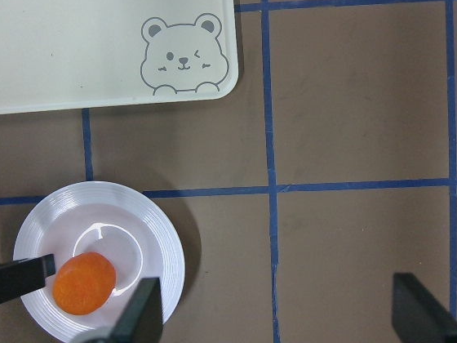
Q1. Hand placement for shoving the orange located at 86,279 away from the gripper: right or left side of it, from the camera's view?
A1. Right.

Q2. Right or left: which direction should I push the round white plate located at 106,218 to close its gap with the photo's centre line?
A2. Right.

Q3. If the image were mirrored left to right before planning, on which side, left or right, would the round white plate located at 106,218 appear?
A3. Right.

